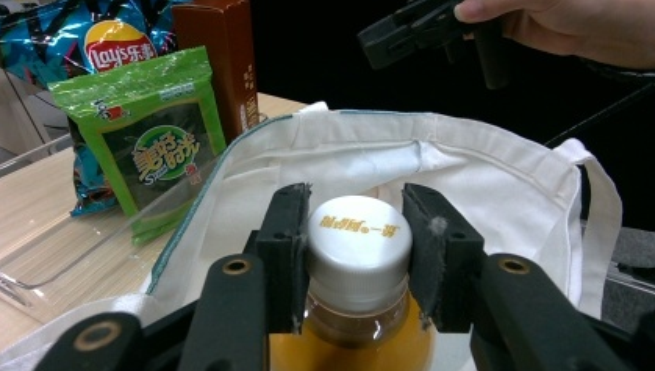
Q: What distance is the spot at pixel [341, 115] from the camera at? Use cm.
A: Close to 25 cm.
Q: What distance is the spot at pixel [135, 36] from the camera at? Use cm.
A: Close to 29 cm.
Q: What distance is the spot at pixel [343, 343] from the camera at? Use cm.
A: Close to 9 cm.
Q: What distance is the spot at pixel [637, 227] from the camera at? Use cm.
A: Close to 113 cm.
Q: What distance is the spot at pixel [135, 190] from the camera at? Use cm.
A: Close to 30 cm.
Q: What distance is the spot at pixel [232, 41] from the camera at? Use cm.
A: Close to 29 cm.
